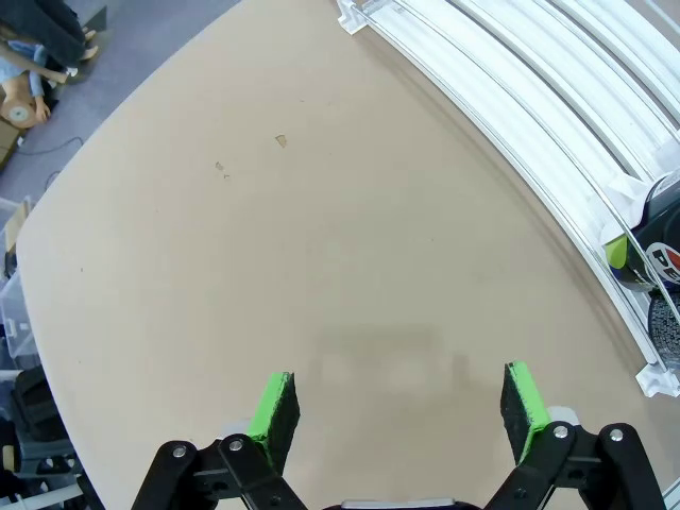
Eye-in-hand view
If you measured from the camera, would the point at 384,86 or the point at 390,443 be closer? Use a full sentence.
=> Checking the point at 384,86 against the point at 390,443, the one with less depth is the point at 390,443.
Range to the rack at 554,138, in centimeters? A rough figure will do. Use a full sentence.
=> The rack at 554,138 lies at roughly 23 cm from the camera.
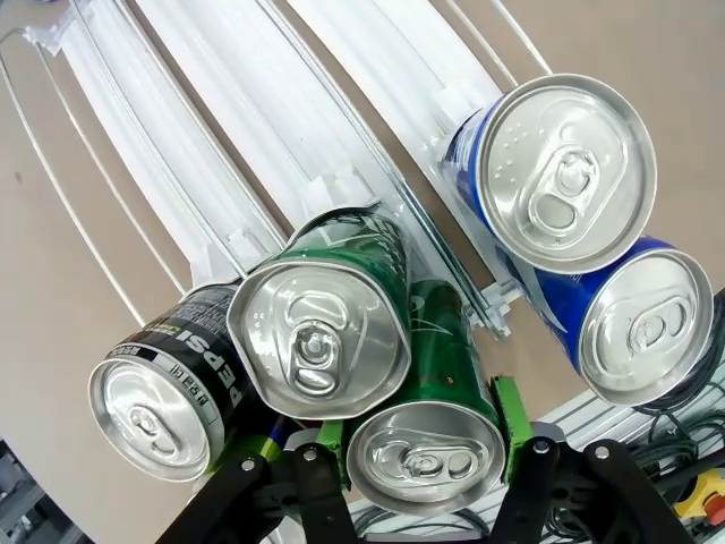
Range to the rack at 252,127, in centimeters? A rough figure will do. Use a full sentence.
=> The rack at 252,127 lies at roughly 23 cm from the camera.
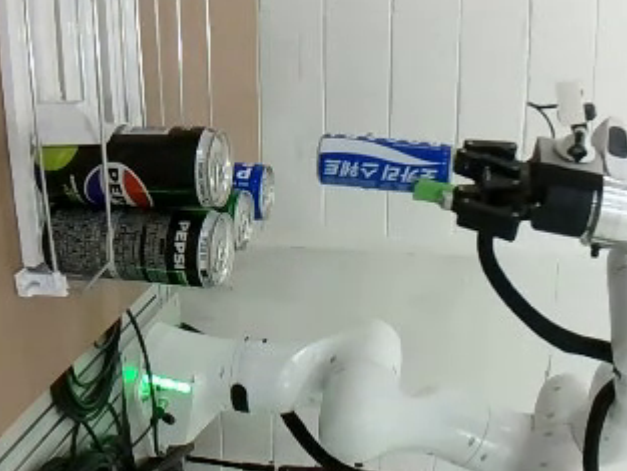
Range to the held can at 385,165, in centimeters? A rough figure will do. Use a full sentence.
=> The held can at 385,165 lies at roughly 70 cm from the camera.
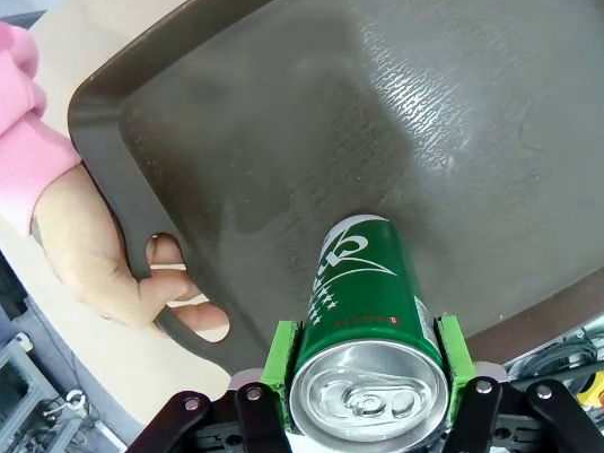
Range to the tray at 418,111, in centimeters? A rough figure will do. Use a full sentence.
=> The tray at 418,111 lies at roughly 22 cm from the camera.
